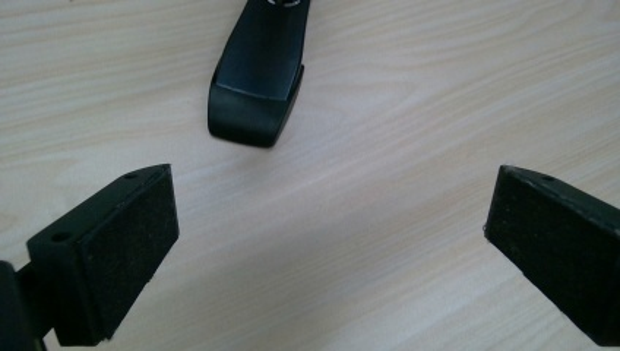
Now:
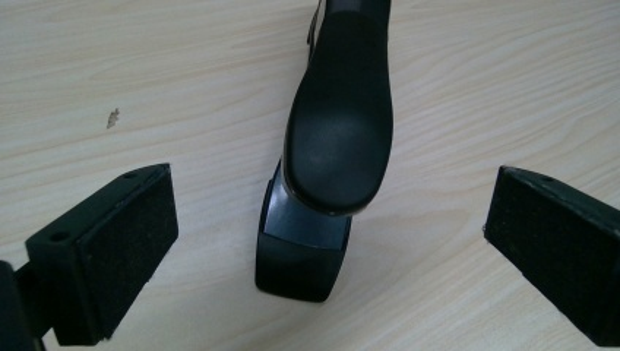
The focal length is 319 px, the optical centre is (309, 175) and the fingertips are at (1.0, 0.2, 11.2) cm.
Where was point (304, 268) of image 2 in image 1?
[252, 115]
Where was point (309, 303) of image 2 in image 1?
[256, 149]
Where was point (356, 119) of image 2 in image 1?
out of view
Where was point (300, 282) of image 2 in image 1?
[248, 129]
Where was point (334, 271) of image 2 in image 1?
[279, 119]
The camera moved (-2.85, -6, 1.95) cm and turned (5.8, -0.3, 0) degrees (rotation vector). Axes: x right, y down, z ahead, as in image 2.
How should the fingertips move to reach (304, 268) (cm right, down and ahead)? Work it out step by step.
Same point in image 1: (252, 115)
Lens distortion: small
Corrected for the turn = (252, 115) rotated by (-5.8, 0.3, 0) degrees = (254, 148)
Shift in y = 148 - 268 = -120 px
Pixels from centre = 148 - 175 = -27 px
Depth = (focal length × move down - pixels from centre × move ahead) / shift = (319 × (-6) - (-27) × 1.95) / (-120) = (-1914 - (-52.65)) / (-120) = -1861.35 / (-120) = 15.5 cm
Right of the camera = (x - centre x) × depth / focal length = (304 - 309) × 15.5 / 319 = -0.2 cm
Down from the camera = (y - centre y) × depth / focal length = (268 - 175) × 15.5 / 319 = 4.5 cm
Offset = (right, down, depth) - fingertips = (-0.2, 4.5, 15.5) - (1.0, 0.2, 11.2) = (-1.2, 4.3, 4.3) cm
Would closing now pinch that exact spot? no
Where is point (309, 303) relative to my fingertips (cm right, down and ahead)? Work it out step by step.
Same point in image 1: (256, 149)
Lens distortion: small
Corrected for the turn = (256, 149) rotated by (-5.8, 0.3, 0) degrees = (258, 181)
Shift in y = 181 - 303 = -122 px
Pixels from centre = 181 - 175 = 6 px
Depth = (focal length × move down - pixels from centre × move ahead) / shift = (319 × (-6) - 6 × 1.95) / (-122) = (-1914 - 11.7) / (-122) = -1925.7 / (-122) = 15.8 cm
Right of the camera = (x - centre x) × depth / focal length = (309 - 309) × 15.8 / 319 = 0.0 cm
Down from the camera = (y - centre y) × depth / focal length = (303 - 175) × 15.8 / 319 = 6.3 cm
Offset = (right, down, depth) - fingertips = (0.0, 6.3, 15.8) - (1.0, 0.2, 11.2) = (-1.0, 6.1, 4.6) cm
Would closing now pinch that exact spot? no
